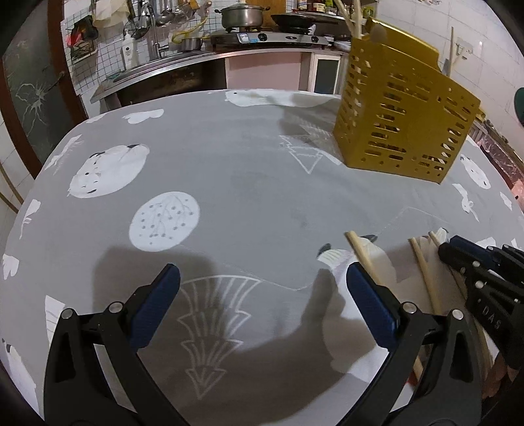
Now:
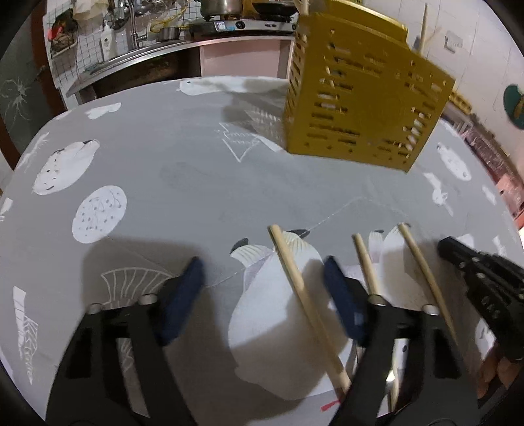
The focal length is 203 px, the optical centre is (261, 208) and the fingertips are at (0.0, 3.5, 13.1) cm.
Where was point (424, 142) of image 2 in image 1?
[454, 156]
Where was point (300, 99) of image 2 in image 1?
[362, 120]
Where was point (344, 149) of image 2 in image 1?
[392, 164]
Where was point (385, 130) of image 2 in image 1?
[425, 147]
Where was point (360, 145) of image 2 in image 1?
[406, 161]
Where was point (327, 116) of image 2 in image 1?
[383, 135]
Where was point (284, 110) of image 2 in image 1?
[335, 126]
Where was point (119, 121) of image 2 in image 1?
[166, 128]
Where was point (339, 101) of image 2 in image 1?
[393, 122]
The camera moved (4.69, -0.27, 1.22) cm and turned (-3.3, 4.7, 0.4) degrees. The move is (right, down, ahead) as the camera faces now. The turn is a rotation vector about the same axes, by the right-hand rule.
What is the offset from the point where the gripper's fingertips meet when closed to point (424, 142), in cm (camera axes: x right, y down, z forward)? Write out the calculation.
In image 1: (454, 156)
Lens distortion: too large to triangulate
Depth by eye ~ 15.7 cm
Right of the camera ~ 17.6 cm
Down from the camera ~ -7.2 cm
Offset = (right, down, depth) - fingertips = (17.6, -7.2, 15.7) - (0.0, 3.5, 13.1) = (17.6, -10.7, 2.6) cm
Would the fingertips close on that exact spot? no
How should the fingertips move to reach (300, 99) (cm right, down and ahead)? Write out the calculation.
In image 1: (362, 120)
Lens distortion: too large to triangulate
Depth by eye ~ 14.2 cm
Right of the camera ~ 3.0 cm
Down from the camera ~ -8.6 cm
Offset = (right, down, depth) - fingertips = (3.0, -8.6, 14.2) - (0.0, 3.5, 13.1) = (3.0, -12.1, 1.1) cm
Would the fingertips close on that exact spot? no
